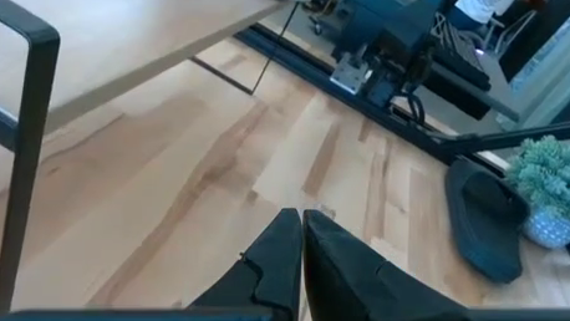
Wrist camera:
The actual distance between the surface at (233, 311) and the surface at (186, 299) is close to 10.2 inches.
The surface at (564, 230) lies at a distance from the surface at (204, 117) of about 21.4 inches.
The surface at (29, 241) sits 9.9 inches from the camera.
In the comparison between the surface at (233, 311) and the surface at (204, 117), the closer to the camera is the surface at (233, 311).
Taking depth into account, the surface at (324, 265) and the surface at (212, 218) are 11.0 inches apart.
